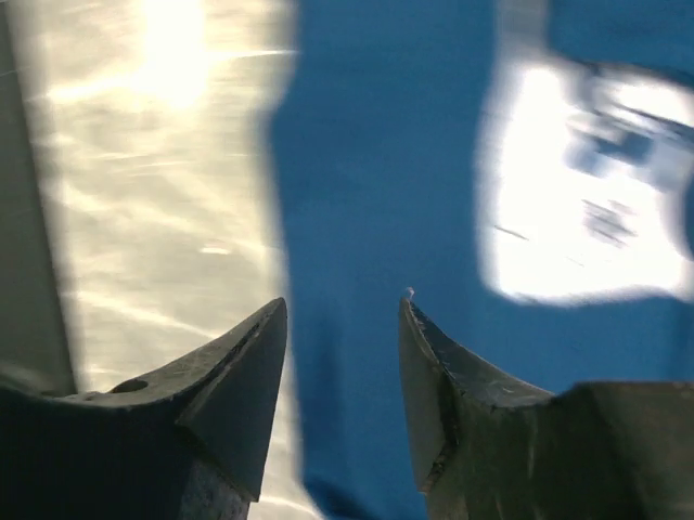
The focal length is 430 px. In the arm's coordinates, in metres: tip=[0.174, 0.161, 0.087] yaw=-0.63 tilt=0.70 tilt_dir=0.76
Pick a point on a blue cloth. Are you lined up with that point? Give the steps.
Blue cloth: pixel (374, 125)
Going straight down, the gripper lands at: (324, 265)
Error right in the image ≈ 0.026 m
Error up in the image ≈ 0.072 m
Image right, in the arm's axes = (cos(yaw), sin(yaw)) = (cos(-0.63), sin(-0.63)) = (0.808, -0.589)
Image up, in the arm's axes = (-sin(yaw), cos(yaw)) = (0.589, 0.808)
Move = error right * image right + error up * image up = 0.026 * (0.808, -0.589) + 0.072 * (0.589, 0.808) = (0.063, 0.043) m
New position = tip + move = (0.174, 0.161) + (0.063, 0.043) = (0.237, 0.204) m
Distance to move = sqrt(0.063^2 + 0.043^2) = 0.076 m
Lined up (within 0.02 m)? 0.076 >= 0.02, so no
